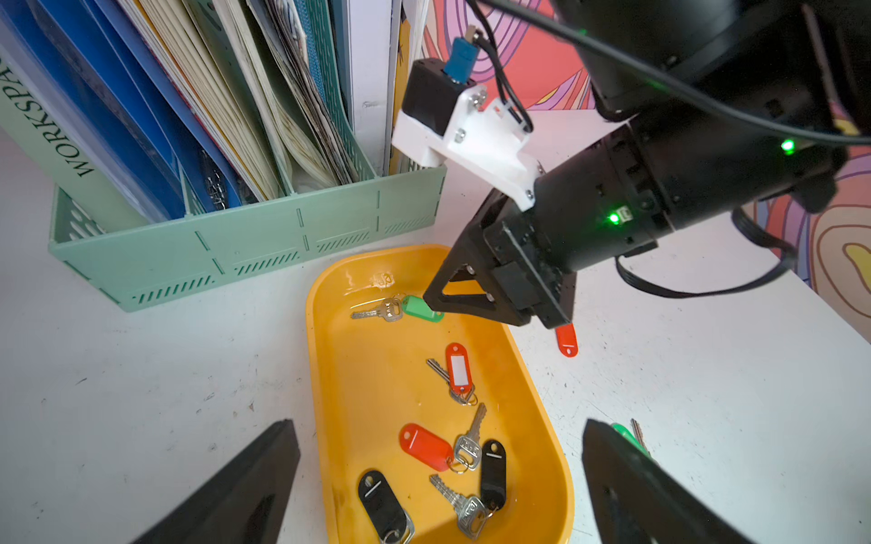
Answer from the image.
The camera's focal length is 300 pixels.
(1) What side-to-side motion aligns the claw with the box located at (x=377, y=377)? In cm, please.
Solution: left by 5.7
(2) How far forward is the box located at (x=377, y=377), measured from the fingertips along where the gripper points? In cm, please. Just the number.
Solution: 15.2
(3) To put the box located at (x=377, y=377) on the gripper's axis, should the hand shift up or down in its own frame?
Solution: down
